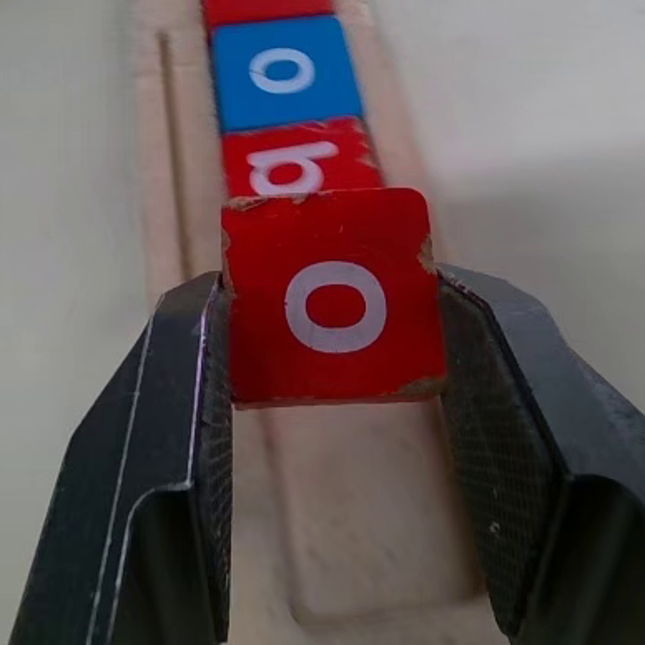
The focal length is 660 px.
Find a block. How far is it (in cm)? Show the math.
Position in the image: (285, 72)
Edges: (216, 81), (351, 63)
Apparent size = sqrt((351 - 216)^2 + (81 - 63)^2) = 136 px
True size ≈ 3.1 cm
Depth = focal length * true size / apparent size = 660 * 3.1 / 136 = 15.0 cm
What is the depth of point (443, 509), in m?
0.11
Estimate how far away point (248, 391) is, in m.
0.10
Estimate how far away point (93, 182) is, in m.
0.15
